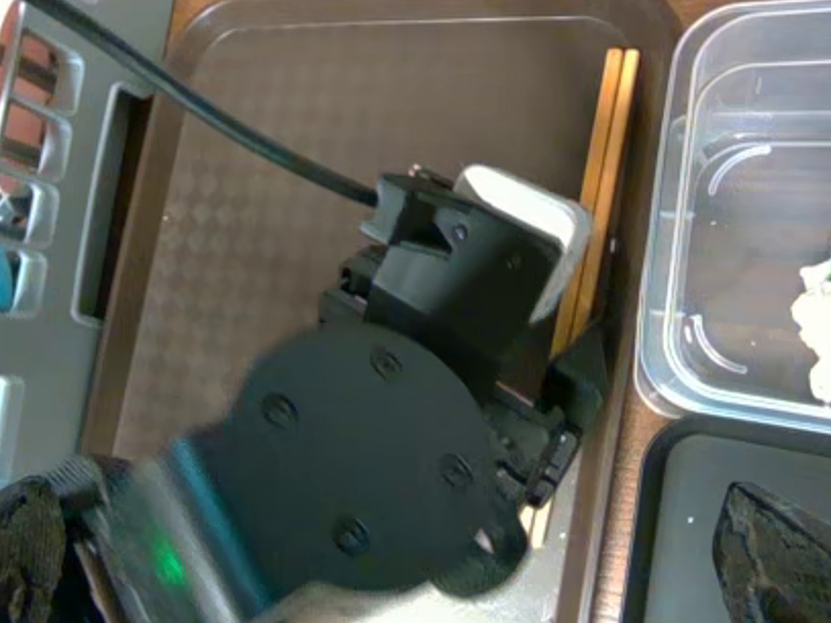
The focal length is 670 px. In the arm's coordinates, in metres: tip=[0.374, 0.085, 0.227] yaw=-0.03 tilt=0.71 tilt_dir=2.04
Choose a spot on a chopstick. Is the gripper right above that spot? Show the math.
Chopstick: at (601, 176)
Going straight down, the gripper lands at: (542, 468)
Offset right in the picture: about 0.020 m
Offset up in the picture: about 0.129 m
Picture right, in the arm's axes = (cos(yaw), sin(yaw)) = (cos(-0.03), sin(-0.03)) = (1.000, -0.030)
Picture up, in the arm's axes = (-sin(yaw), cos(yaw)) = (0.030, 1.000)
Move = offset right * picture right + offset up * picture up = 0.020 * (1.000, -0.030) + 0.129 * (0.030, 1.000) = (0.024, 0.128) m
New position = tip + move = (0.374, 0.085) + (0.024, 0.128) = (0.398, 0.213) m
Length of the move = sqrt(0.024^2 + 0.128^2) = 0.130 m
Lined up (within 0.02 m)? 0.130 >= 0.02, so no
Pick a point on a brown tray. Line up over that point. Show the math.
Brown tray: at (437, 76)
Going straight down, the gripper lands at: (542, 468)
Offset right in the picture: about -0.061 m
Offset up in the picture: about 0.198 m
Picture right, in the arm's axes = (cos(yaw), sin(yaw)) = (cos(-0.03), sin(-0.03)) = (1.000, -0.030)
Picture up, in the arm's axes = (-sin(yaw), cos(yaw)) = (0.030, 1.000)
Move = offset right * picture right + offset up * picture up = -0.061 * (1.000, -0.030) + 0.198 * (0.030, 1.000) = (-0.055, 0.200) m
New position = tip + move = (0.374, 0.085) + (-0.055, 0.200) = (0.319, 0.285) m
Length of the move = sqrt((-0.055)^2 + 0.200^2) = 0.207 m
Already lined up (within 0.02 m)? 0.207 >= 0.02, so no
